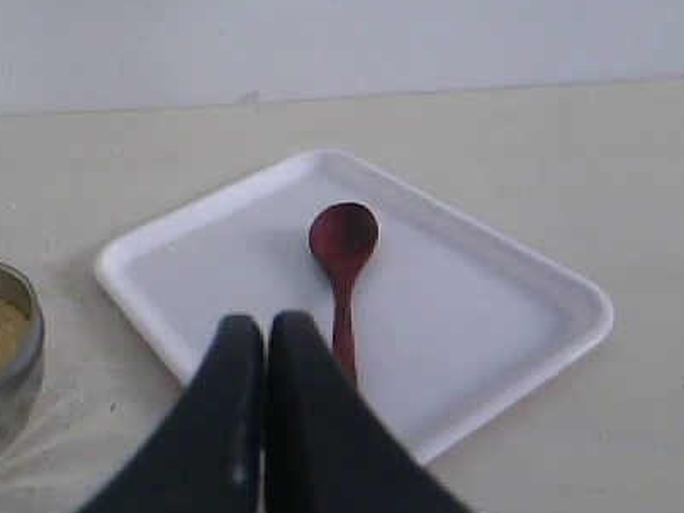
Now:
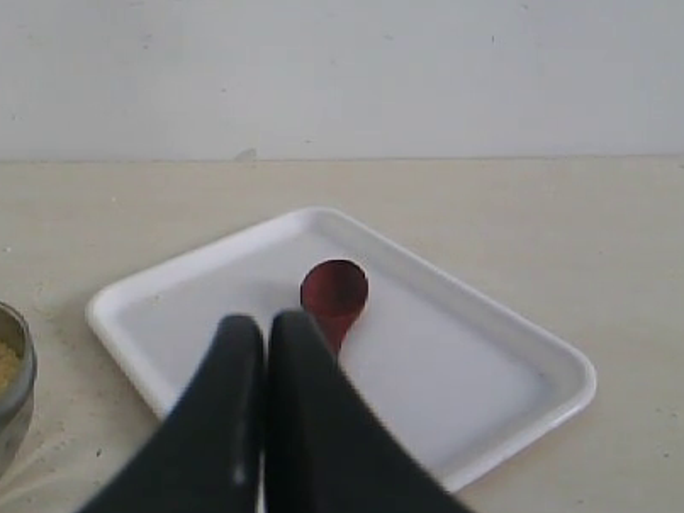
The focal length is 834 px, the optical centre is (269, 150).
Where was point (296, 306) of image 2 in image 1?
[305, 251]
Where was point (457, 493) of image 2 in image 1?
[474, 434]
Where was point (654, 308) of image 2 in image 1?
[670, 236]
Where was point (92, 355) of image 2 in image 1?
[102, 311]
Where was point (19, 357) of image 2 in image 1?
[27, 319]
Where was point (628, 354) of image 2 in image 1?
[645, 284]
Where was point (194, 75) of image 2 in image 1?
[190, 19]
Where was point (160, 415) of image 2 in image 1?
[172, 368]
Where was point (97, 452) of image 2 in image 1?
[111, 407]
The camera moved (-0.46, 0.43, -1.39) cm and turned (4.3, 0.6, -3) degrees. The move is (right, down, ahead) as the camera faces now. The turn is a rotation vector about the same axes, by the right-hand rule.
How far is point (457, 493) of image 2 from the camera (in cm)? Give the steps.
In image 1: (474, 434)
Lens distortion: small
Corrected for the turn = (474, 434) rotated by (-4.3, -0.6, 3) degrees = (453, 516)
Disparity in y = 516 − 493 = 23 px
Pixels from centre = 516 − 150 = 366 px
Depth = (focal length × move down − pixels from centre × move ahead) ÷ disparity = (834 × 0.43 − 366 × (-1.39)) ÷ 23 = (358.62 − (-508.74)) ÷ 23 = 867.36 ÷ 23 = 37.7 cm
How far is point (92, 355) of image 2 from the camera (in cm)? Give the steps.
In image 1: (102, 311)
Lens distortion: small
Corrected for the turn = (102, 311) rotated by (-4.3, -0.6, 3) degrees = (80, 368)
Disparity in y = 368 − 355 = 13 px
Pixels from centre = 368 − 150 = 218 px
Depth = (focal length × move down − pixels from centre × move ahead) ÷ disparity = (834 × 0.43 − 218 × (-1.39)) ÷ 13 = (358.62 − (-303.02)) ÷ 13 = 661.64 ÷ 13 = 50.9 cm
